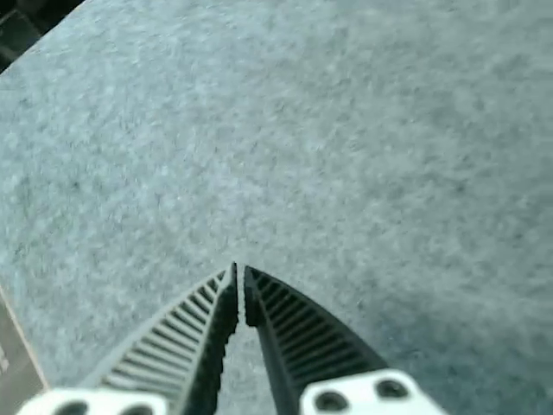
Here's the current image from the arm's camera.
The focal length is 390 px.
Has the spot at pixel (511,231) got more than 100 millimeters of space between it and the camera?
yes
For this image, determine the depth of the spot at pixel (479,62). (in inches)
8.2 inches
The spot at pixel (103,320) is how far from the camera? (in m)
0.194 meters
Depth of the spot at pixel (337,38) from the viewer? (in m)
0.227 meters
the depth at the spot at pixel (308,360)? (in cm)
8.7 centimeters
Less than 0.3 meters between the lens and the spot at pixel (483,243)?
yes
